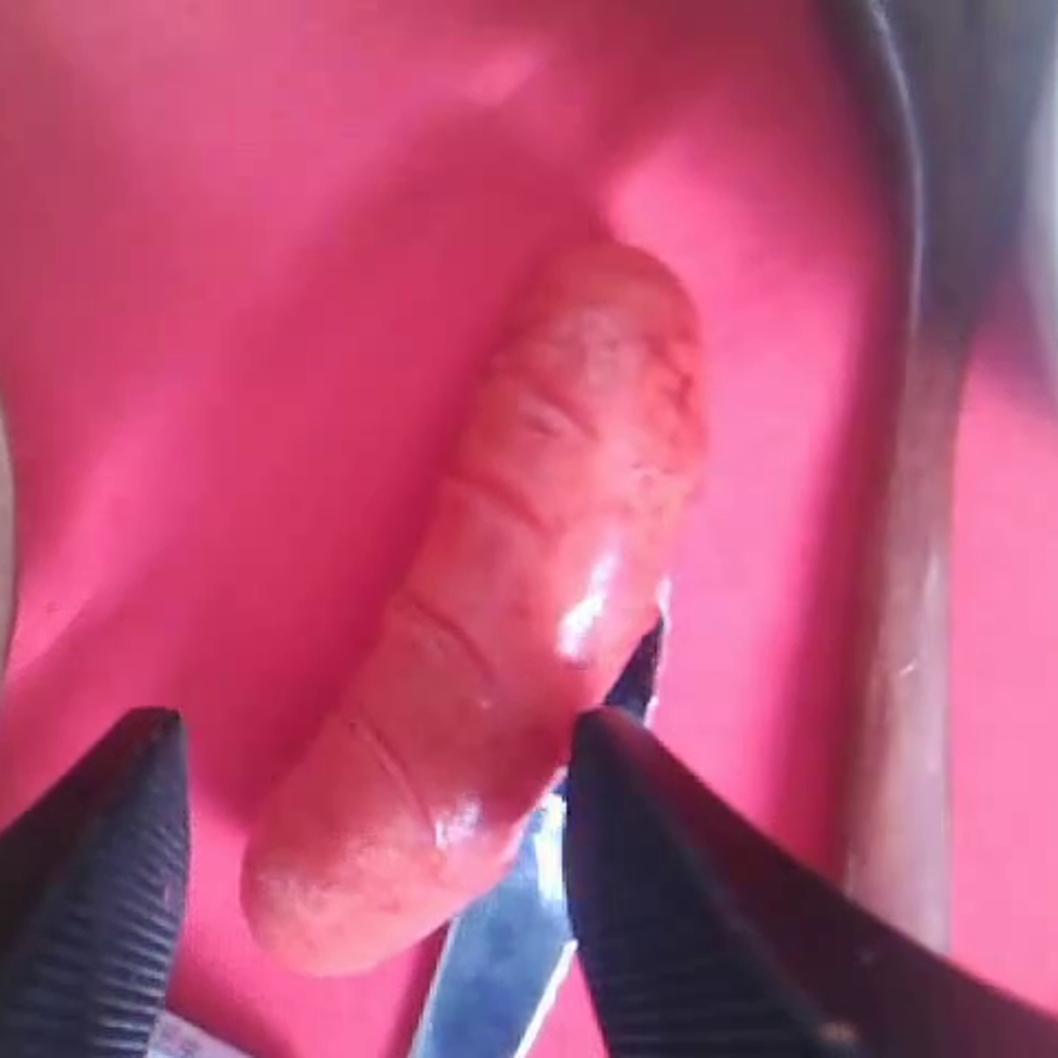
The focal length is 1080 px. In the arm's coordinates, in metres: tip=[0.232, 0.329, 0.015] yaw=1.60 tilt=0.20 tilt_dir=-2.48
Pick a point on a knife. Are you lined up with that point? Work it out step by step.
Knife: at (494, 984)
Going straight down, the gripper lands at: (389, 776)
Error right in the picture ≈ 0.014 m
Error up in the picture ≈ -0.039 m
Picture right, in the arm's axes = (cos(yaw), sin(yaw)) = (cos(1.60), sin(1.60)) = (-0.029, 1.000)
Picture up, in the arm's axes = (-sin(yaw), cos(yaw)) = (-1.000, -0.029)
Move = error right × picture right + error up × picture up = 0.014 × (-0.029, 1.000) + (-0.039) × (-1.000, -0.029) = (0.039, 0.015) m
New position = tip + move = (0.232, 0.329) + (0.039, 0.015) = (0.271, 0.344) m
Length of the move = √(0.039² + 0.015²) = 0.042 m
Lined up (within 0.02 m)? 0.042 ≥ 0.02, so no
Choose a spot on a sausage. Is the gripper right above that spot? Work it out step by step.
Sausage: at (512, 618)
Going straight down, the gripper lands at: (389, 776)
Error right in the picture ≈ 0.014 m
Error up in the picture ≈ 0.019 m
Picture right, in the arm's axes = (cos(yaw), sin(yaw)) = (cos(1.60), sin(1.60)) = (-0.029, 1.000)
Picture up, in the arm's axes = (-sin(yaw), cos(yaw)) = (-1.000, -0.029)
Move = error right × picture right + error up × picture up = 0.014 × (-0.029, 1.000) + 0.019 × (-1.000, -0.029) = (-0.019, 0.013) m
New position = tip + move = (0.232, 0.329) + (-0.019, 0.013) = (0.213, 0.342) m
Length of the move = √((-0.019)² + 0.013²) = 0.023 m
Lined up (within 0.02 m)? 0.023 ≥ 0.02, so no
